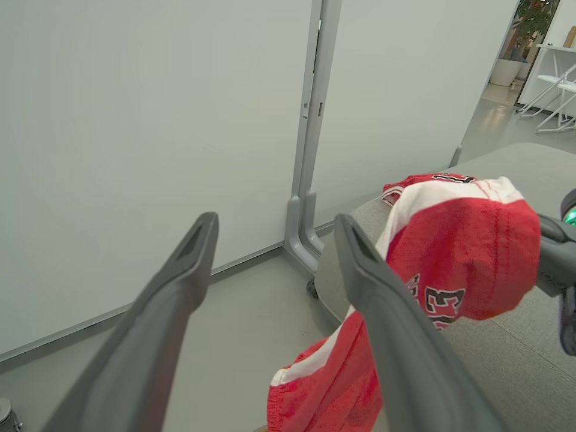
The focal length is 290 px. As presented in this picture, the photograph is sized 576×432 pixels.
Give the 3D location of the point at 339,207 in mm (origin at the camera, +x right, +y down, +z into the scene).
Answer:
(182, -31, 1026)

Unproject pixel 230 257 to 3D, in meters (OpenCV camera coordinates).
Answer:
(-0.164, 0.117, 0.823)

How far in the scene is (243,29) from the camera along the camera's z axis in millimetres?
556

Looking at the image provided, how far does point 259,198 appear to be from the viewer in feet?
2.585

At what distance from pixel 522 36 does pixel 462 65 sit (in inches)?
160.55

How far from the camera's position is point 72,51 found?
1.330 ft

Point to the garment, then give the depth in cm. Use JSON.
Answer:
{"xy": [465, 258], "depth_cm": 15.9}

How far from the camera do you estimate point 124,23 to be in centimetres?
43.0

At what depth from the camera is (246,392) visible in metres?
0.612

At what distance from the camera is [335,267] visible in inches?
25.42

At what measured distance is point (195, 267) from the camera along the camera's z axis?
85 mm

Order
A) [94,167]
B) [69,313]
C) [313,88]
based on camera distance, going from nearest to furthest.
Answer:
[94,167] < [69,313] < [313,88]

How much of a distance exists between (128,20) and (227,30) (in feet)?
0.582

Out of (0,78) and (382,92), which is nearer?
(0,78)

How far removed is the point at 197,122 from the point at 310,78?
0.308 metres

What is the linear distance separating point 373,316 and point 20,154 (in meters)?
0.579

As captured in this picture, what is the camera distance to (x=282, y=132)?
2.412ft

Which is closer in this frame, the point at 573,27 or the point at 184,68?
the point at 184,68
